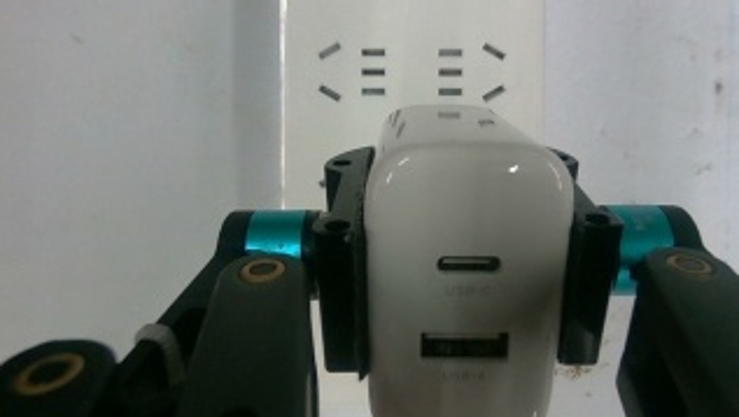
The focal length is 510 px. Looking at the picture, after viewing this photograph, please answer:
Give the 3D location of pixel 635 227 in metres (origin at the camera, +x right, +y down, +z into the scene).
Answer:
(0.049, 0.003, 0.089)

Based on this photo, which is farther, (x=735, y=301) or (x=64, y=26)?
(x=64, y=26)

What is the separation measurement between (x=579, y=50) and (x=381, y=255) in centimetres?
14.5

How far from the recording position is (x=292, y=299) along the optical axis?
0.07 meters

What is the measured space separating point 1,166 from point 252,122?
0.327 ft

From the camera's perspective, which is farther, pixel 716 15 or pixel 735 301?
pixel 716 15

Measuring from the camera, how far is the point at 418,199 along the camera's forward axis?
0.08 metres

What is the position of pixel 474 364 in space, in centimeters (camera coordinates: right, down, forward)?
(1.9, 2.8, 9.0)

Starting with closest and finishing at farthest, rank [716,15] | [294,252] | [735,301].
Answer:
[735,301] < [294,252] < [716,15]

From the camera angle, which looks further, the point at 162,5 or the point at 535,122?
the point at 162,5

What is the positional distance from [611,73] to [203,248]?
6.74 inches

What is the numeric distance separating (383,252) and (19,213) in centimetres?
18.2

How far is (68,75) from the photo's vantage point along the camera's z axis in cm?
20.3

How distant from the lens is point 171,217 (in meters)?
0.20

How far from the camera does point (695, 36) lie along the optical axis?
18.6cm

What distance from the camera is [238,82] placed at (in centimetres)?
19.8

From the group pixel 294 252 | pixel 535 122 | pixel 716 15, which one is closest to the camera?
pixel 294 252

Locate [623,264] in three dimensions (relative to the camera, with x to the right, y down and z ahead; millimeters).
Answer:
(46, 10, 87)

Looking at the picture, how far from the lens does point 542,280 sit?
0.09 meters

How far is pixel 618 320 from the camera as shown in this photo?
0.19 meters

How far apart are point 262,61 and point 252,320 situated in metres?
0.15

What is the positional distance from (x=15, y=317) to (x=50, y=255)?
0.095 ft

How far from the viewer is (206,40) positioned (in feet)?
0.65
